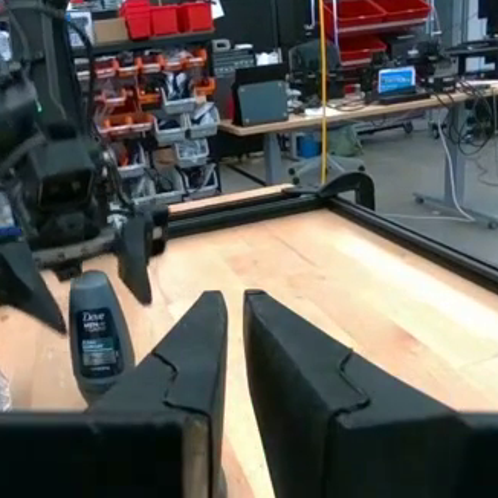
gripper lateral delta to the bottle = left 6.5 cm
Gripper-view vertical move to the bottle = down
